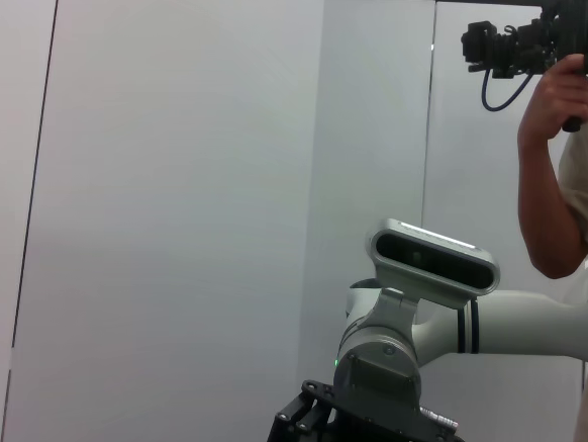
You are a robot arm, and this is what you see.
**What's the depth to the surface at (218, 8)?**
Around 81.5 cm.

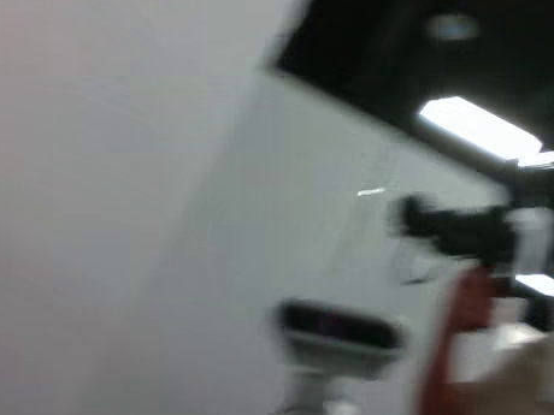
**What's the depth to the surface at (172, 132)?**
Around 85.7 cm.

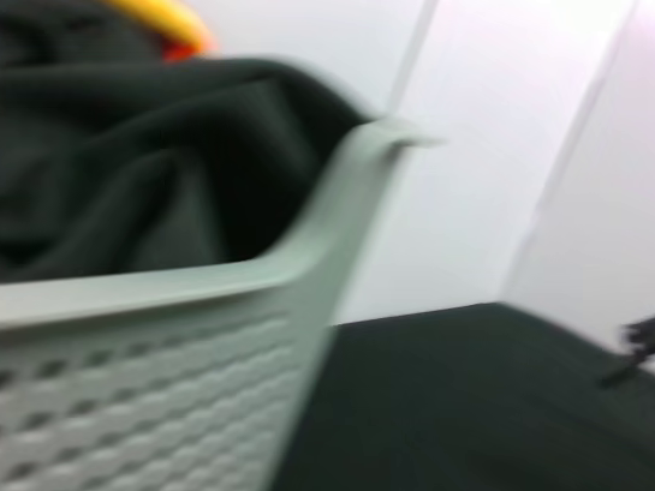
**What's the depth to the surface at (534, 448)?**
Around 55.5 cm.

